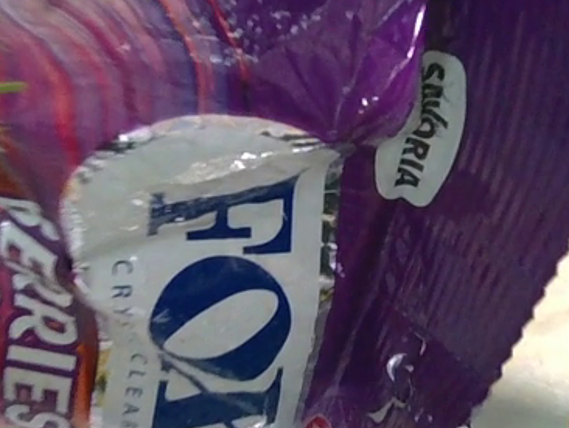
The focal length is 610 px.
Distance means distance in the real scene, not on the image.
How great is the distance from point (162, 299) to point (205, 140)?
0.029m

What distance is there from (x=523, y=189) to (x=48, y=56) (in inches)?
2.07

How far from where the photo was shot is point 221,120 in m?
0.064

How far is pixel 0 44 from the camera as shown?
61 millimetres

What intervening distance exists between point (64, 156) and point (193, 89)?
0.053ft

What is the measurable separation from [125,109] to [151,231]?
0.019m

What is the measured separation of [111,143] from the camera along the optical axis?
0.212 ft

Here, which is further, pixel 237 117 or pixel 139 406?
pixel 139 406

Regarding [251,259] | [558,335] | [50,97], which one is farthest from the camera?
[558,335]

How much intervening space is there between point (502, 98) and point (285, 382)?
0.179ft

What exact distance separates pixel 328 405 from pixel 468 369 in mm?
31

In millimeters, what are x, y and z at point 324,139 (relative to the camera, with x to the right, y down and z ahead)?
(4, -8, 66)

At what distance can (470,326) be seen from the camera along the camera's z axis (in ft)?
0.266

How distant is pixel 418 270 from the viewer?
3.34 inches

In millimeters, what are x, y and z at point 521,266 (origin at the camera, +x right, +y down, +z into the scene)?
(27, 6, 72)

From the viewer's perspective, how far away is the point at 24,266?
86mm

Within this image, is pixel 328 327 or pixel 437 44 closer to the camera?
pixel 437 44

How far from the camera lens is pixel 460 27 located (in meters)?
0.063

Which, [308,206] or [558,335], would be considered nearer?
[308,206]

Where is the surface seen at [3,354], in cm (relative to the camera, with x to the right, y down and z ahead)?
(-4.4, 2.2, 9.6)

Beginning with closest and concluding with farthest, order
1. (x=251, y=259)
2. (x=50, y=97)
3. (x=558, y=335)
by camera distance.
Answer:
(x=50, y=97), (x=251, y=259), (x=558, y=335)

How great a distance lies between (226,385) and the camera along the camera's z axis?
0.095 m

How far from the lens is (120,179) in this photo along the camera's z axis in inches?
2.67
